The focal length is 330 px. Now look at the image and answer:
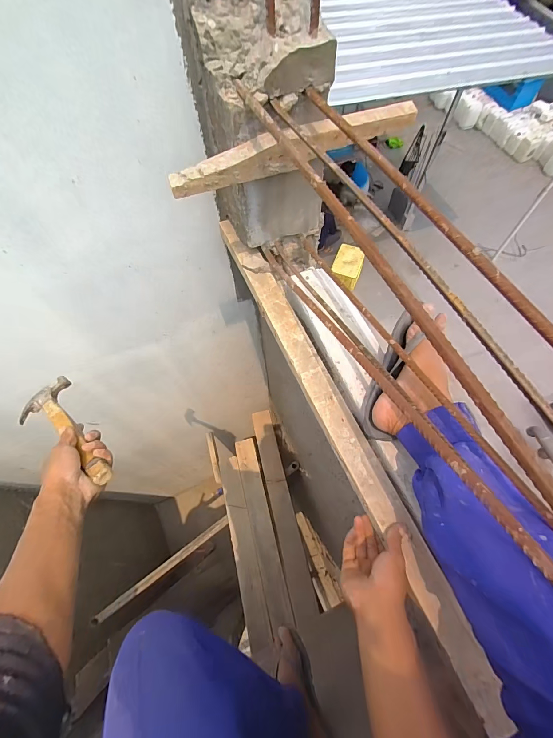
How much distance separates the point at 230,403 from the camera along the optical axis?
6.005 feet

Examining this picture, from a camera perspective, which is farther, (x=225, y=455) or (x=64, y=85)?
(x=225, y=455)

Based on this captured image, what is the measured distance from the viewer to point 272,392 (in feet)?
5.996

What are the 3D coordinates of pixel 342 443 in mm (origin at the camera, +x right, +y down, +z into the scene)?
(113, 126, 560)

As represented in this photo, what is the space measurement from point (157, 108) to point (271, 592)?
1760mm

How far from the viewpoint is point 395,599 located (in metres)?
0.404

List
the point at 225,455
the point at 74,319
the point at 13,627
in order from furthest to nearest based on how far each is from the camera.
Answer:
1. the point at 225,455
2. the point at 74,319
3. the point at 13,627

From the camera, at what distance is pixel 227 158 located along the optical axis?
500 millimetres

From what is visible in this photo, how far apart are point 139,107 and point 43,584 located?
0.673 metres

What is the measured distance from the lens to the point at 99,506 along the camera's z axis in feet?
7.342

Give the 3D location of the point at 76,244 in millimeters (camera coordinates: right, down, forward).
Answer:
(-412, -255, 678)

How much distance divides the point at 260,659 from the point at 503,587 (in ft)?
4.965

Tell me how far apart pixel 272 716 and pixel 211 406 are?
1359 millimetres

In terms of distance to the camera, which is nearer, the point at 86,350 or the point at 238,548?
the point at 86,350

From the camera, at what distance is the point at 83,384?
1154mm

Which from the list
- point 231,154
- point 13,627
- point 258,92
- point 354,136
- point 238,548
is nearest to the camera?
point 13,627

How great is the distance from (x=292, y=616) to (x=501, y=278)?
1.692m

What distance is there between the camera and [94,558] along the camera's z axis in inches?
83.34

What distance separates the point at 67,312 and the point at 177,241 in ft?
1.148

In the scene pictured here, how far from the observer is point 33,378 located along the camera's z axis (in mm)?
1019

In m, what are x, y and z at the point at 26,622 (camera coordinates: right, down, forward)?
(-0.232, 0.236, 0.307)

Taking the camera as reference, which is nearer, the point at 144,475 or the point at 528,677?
the point at 528,677

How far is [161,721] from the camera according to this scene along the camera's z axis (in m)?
0.397
